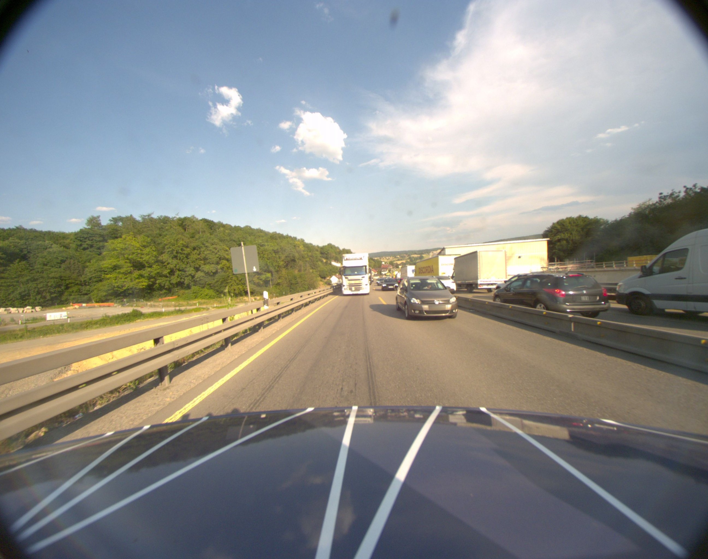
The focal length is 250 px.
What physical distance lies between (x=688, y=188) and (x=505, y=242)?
54.1 meters

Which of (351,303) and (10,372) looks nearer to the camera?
(351,303)

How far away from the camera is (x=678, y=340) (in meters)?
5.77

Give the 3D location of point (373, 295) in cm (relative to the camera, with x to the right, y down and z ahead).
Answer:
(173, 122, 2346)

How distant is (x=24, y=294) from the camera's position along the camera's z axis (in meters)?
78.9

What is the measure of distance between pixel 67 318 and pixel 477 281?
10011 cm

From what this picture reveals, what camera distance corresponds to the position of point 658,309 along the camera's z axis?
25.3ft

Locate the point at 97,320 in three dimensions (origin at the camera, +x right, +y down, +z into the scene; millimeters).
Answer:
(-66314, 9765, 63811)

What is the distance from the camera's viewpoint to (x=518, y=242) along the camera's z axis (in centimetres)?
6136

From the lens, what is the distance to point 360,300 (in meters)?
18.8

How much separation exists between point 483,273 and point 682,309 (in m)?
12.1

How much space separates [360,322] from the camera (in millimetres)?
9384

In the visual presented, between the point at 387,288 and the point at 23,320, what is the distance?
91.0 meters

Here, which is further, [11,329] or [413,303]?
[11,329]

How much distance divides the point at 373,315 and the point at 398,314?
1.10 m

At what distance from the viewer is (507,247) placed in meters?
61.6

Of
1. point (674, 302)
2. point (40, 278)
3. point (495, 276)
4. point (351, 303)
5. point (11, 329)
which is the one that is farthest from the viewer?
point (40, 278)

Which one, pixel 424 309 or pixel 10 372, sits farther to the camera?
pixel 10 372

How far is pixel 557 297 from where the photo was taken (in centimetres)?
746

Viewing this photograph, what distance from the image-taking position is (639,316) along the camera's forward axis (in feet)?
27.1

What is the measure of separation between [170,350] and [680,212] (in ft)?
366

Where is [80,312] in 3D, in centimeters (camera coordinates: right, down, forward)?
(-8163, 906, 7397)

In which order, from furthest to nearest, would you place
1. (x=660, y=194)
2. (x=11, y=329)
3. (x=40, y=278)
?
(x=40, y=278) → (x=660, y=194) → (x=11, y=329)
